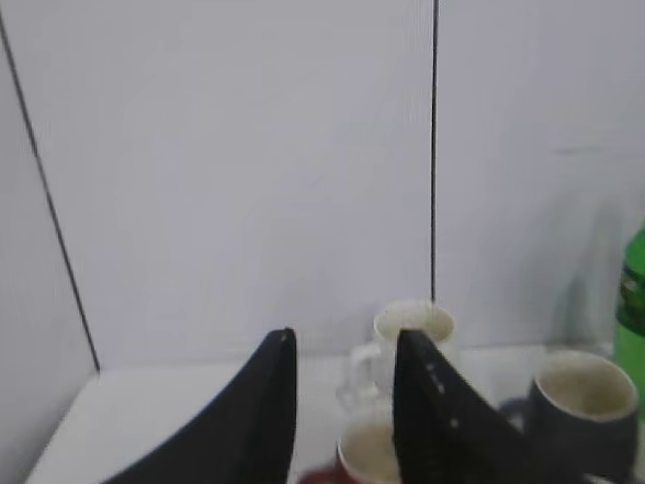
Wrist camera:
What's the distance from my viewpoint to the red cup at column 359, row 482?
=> 37.8 centimetres
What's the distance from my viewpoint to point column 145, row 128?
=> 52.1 centimetres
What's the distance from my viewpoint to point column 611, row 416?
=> 40.9 centimetres
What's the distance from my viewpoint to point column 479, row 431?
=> 7.8 centimetres
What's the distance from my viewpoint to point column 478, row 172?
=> 53.5 centimetres
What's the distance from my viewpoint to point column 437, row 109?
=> 50.9 centimetres
